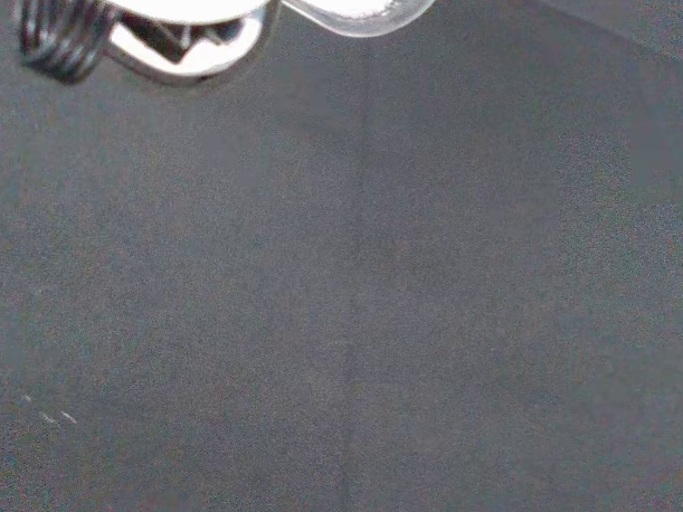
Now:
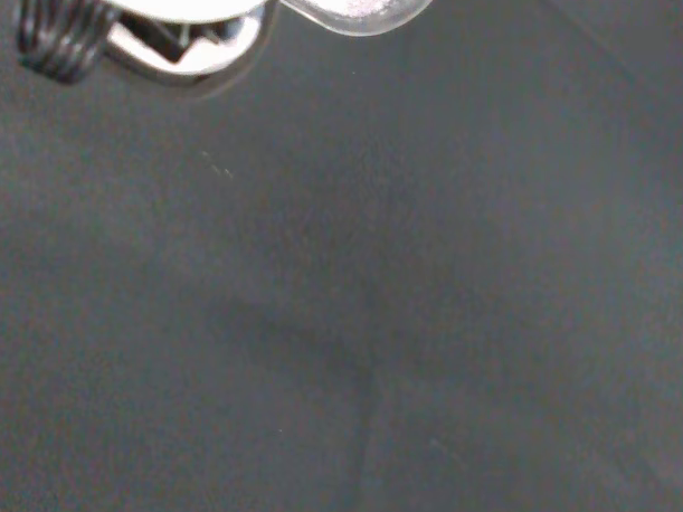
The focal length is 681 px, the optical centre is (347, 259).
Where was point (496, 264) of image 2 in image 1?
[541, 420]
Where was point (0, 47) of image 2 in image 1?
out of view
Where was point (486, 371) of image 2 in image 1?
out of view
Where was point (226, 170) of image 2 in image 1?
[71, 415]
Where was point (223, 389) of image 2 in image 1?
out of view
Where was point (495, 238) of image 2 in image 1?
[534, 379]
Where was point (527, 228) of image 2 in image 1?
[582, 347]
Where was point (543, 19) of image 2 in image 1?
[564, 45]
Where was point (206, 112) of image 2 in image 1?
[40, 333]
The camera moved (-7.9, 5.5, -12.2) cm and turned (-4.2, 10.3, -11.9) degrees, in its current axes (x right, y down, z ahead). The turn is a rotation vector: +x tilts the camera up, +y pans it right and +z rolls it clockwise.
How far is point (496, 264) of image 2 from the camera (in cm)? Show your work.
In image 1: (541, 420)
Lens distortion: small
With the camera's turn undone = (541, 420) rotated by (4.2, -10.3, 11.9) degrees = (382, 387)
Parallax in y = 387 - 264 = 123 px
Pixels from centre = 387 - 259 = 128 px
Depth = (focal length · move down - pixels from centre · move ahead) / parallax = (681 · 5.5 - 128 · (-12.2)) / 123 = (3745.5 - (-1561.6)) / 123 = 5307.1 / 123 = 43.1 cm
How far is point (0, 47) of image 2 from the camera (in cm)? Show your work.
In image 1: out of view, so can't triangulate
Depth ≈ 28.8 cm
